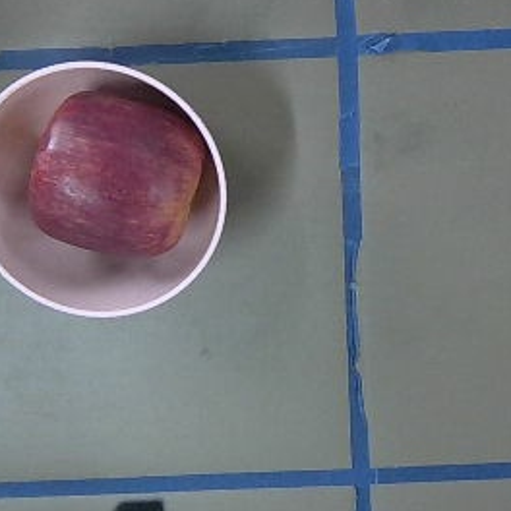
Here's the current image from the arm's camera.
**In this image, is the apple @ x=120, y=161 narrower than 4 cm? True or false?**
False.

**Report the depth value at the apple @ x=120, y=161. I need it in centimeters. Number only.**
39.9

